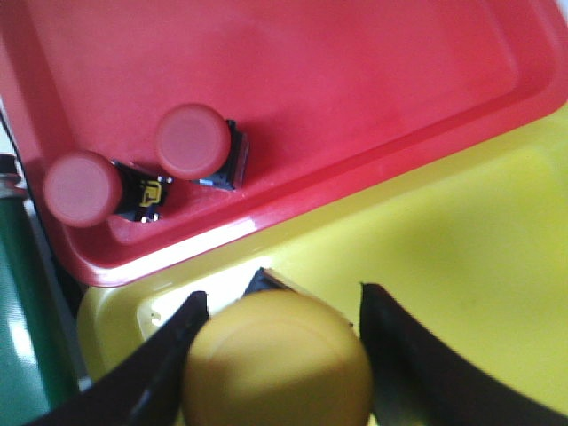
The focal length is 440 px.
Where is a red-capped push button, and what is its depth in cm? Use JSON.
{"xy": [193, 133], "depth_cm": 21.3}
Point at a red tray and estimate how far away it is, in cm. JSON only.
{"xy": [350, 93], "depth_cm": 28.6}
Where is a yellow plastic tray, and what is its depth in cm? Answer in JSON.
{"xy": [462, 235], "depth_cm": 27.5}
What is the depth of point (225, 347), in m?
0.09
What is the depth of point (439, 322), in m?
0.27
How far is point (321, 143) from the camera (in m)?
0.28
